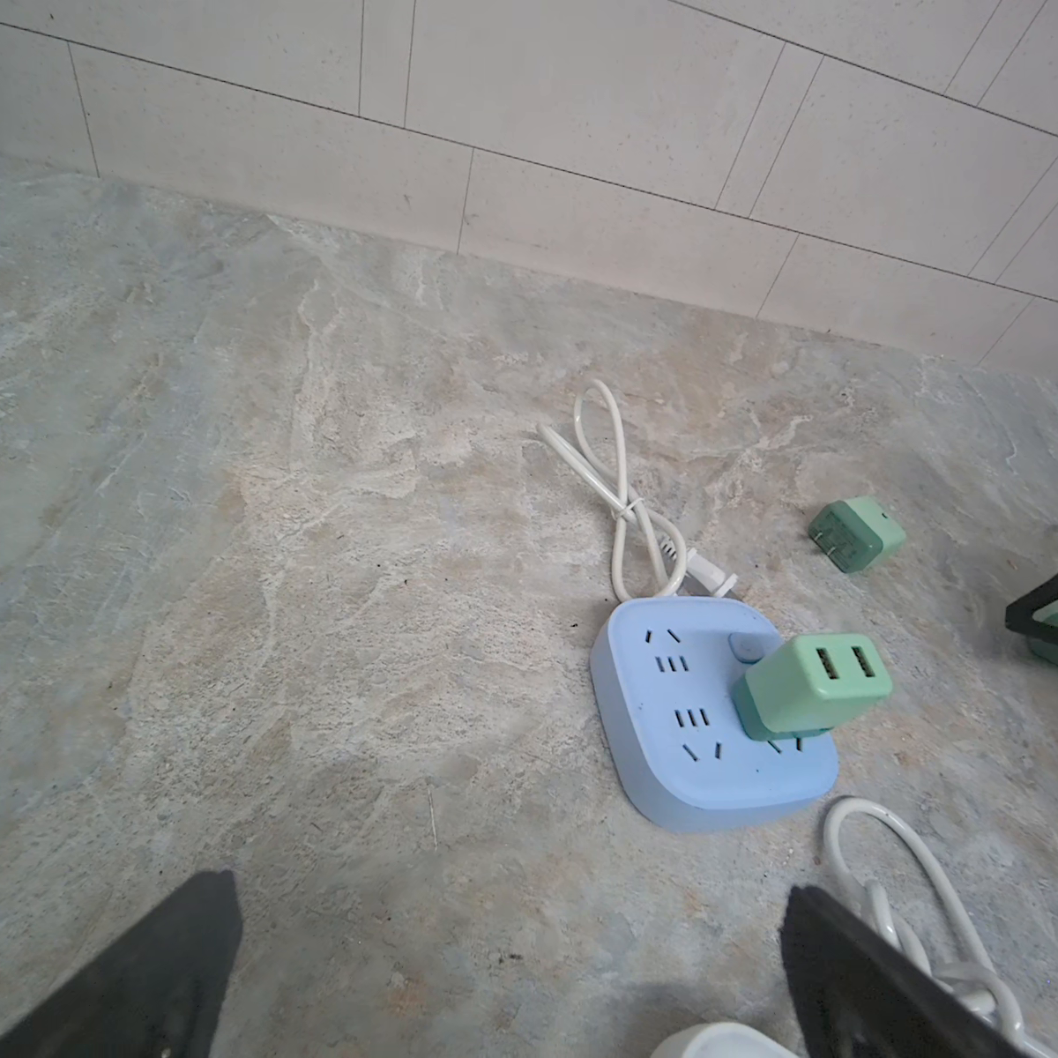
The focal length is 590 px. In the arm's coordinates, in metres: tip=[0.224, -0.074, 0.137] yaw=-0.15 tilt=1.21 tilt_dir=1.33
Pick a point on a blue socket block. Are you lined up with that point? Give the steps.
Blue socket block: pixel (682, 733)
Going straight down, the gripper lands at: (406, 1027)
Gap right in the picture ≈ 0.102 m
Gap up in the picture ≈ 0.090 m
Picture right, in the arm's axes = (cos(yaw), sin(yaw)) = (cos(-0.15), sin(-0.15)) = (0.989, -0.149)
Picture up, in the arm's axes = (-sin(yaw), cos(yaw)) = (0.149, 0.989)
Move = gap right × picture right + gap up × picture up = 0.102 × (0.989, -0.149) + 0.090 × (0.149, 0.989) = (0.114, 0.074) m
Target = tip + move = (0.224, -0.074) + (0.114, 0.074) = (0.338, 0.000) m
Distance to move = √(0.114² + 0.074²) = 0.136 m
Lined up (within 0.02 m)? 0.136 ≥ 0.02, so no
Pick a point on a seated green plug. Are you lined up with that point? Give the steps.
Seated green plug: pixel (806, 682)
Going straight down, the gripper lands at: (406, 1027)
Gap right in the picture ≈ 0.132 m
Gap up in the picture ≈ 0.092 m
Picture right, in the arm's axes = (cos(yaw), sin(yaw)) = (cos(-0.15), sin(-0.15)) = (0.989, -0.149)
Picture up, in the arm's axes = (-sin(yaw), cos(yaw)) = (0.149, 0.989)
Move = gap right × picture right + gap up × picture up = 0.132 × (0.989, -0.149) + 0.092 × (0.149, 0.989) = (0.144, 0.071) m
Target = tip + move = (0.224, -0.074) + (0.144, 0.071) = (0.368, -0.003) m
Distance to move = √(0.144² + 0.071²) = 0.161 m
Lined up (within 0.02 m)? 0.161 ≥ 0.02, so no
